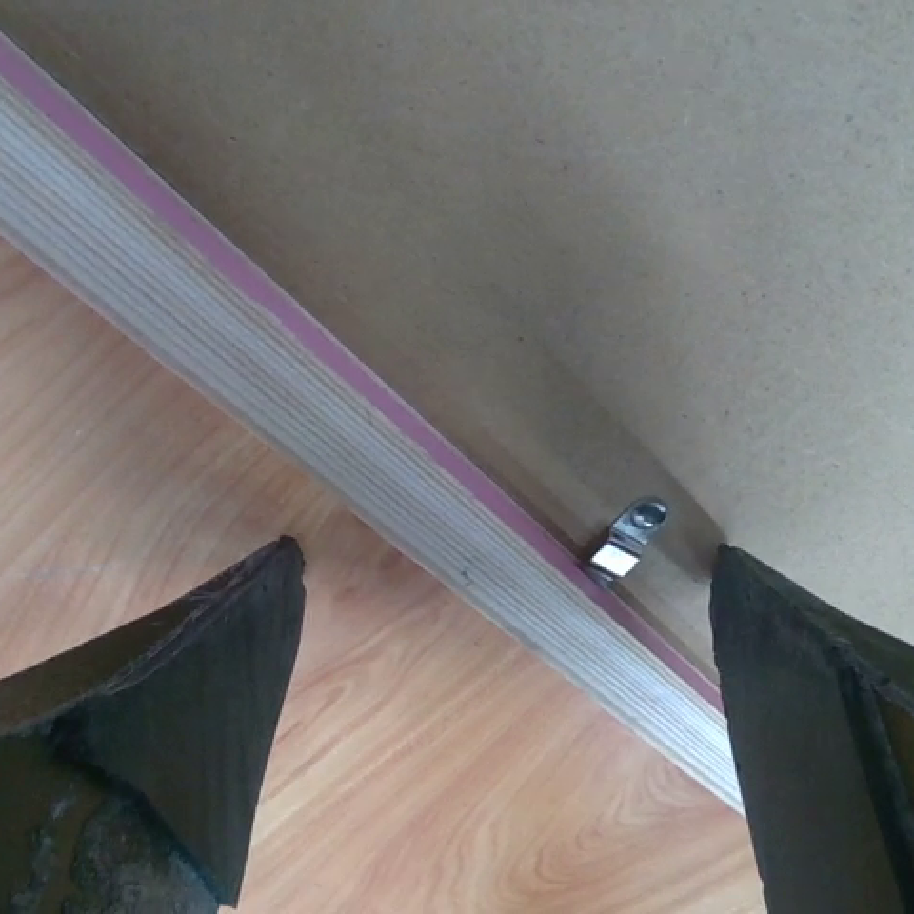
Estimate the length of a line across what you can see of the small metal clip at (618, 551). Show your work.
True size ~ 2.0 cm
Edges: (597, 580), (658, 499)
Size in pixels = sqrt((658 - 597)**2 + (580 - 499)**2) = 101 px
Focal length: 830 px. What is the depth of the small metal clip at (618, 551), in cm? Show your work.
Distance from the camera = focal length * true size / size in pixels = 830 * 2.0 / 101 = 16.4 cm
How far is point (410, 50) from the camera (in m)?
0.11
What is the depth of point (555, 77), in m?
0.11
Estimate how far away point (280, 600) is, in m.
0.13
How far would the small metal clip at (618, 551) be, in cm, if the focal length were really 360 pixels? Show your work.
Distance from the camera = focal length * true size / size in pixels = 360 * 2.0 / 101 = 7.1 cm
